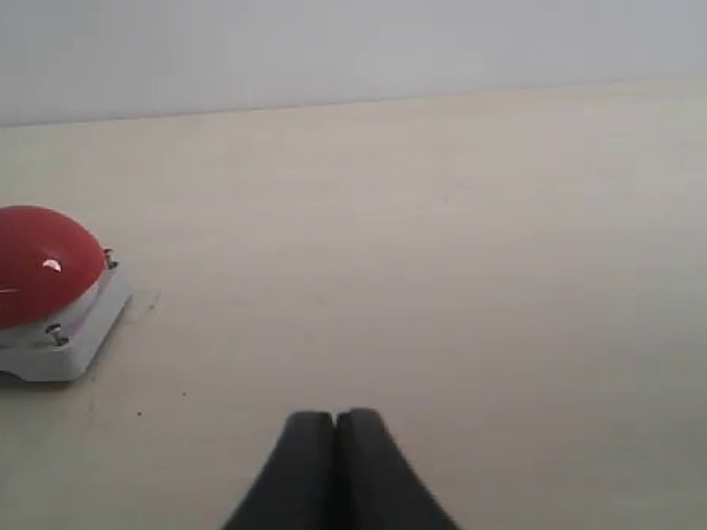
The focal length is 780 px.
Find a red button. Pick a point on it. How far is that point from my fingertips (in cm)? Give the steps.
Where the fingertips would meet: at (336, 472), depth ≈ 12.0 cm
Red button: at (15, 270), depth ≈ 39.3 cm
Forward = object depth - fingertip depth = 39.3 - 12.0 = 27.3 cm
Right of the fingertips ≈ -15.6 cm
Down from the fingertips ≈ -2.4 cm
Straight-line distance = sqrt(forward^2 + right^2 + down^2) = sqrt(27.3^2 + (-15.6)^2 + (-2.4)^2) = 31.5 cm
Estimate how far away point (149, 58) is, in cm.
67.1
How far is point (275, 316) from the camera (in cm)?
44.1
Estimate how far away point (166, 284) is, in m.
0.48
